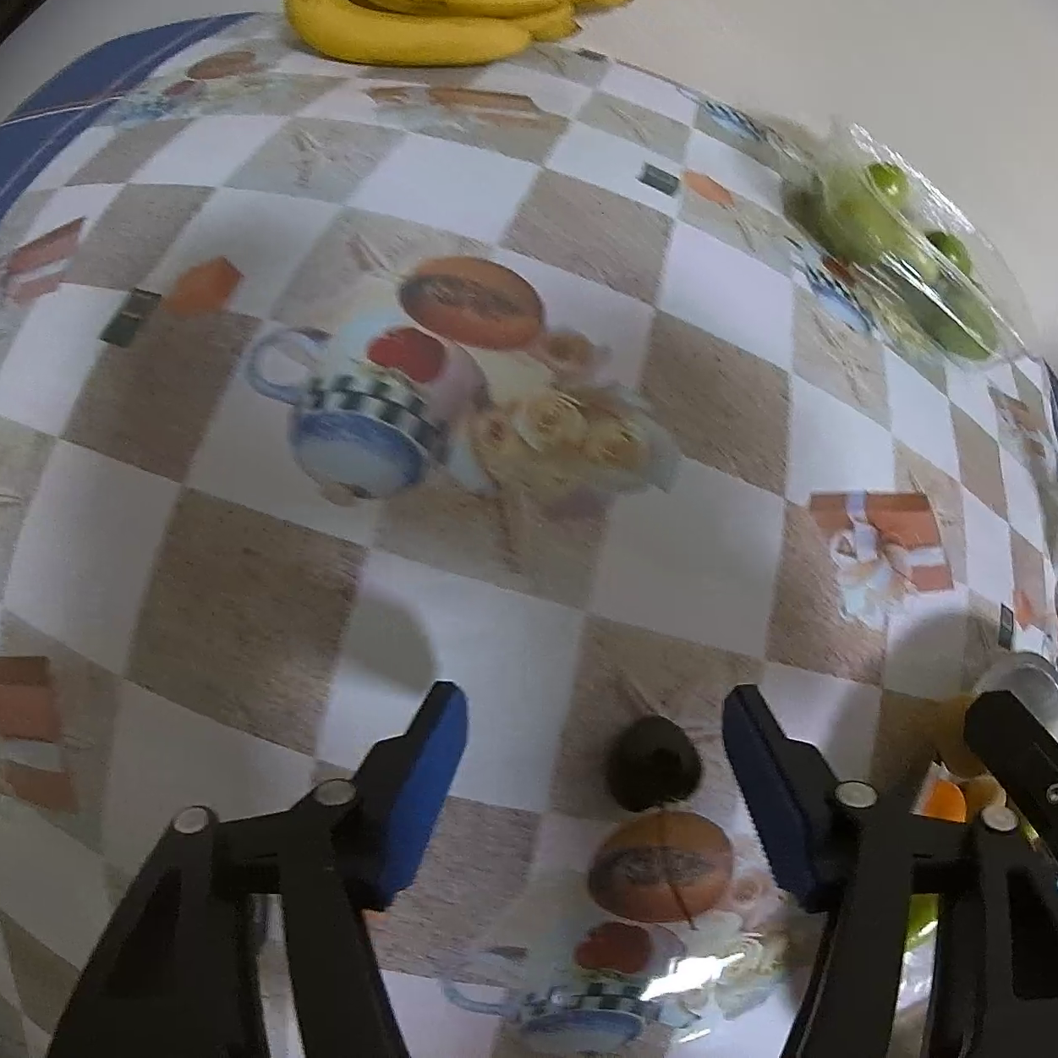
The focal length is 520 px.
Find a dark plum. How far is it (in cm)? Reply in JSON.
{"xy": [654, 761], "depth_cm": 12.9}
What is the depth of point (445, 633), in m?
0.138
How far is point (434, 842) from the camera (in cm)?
12.3
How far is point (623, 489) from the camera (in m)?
0.164
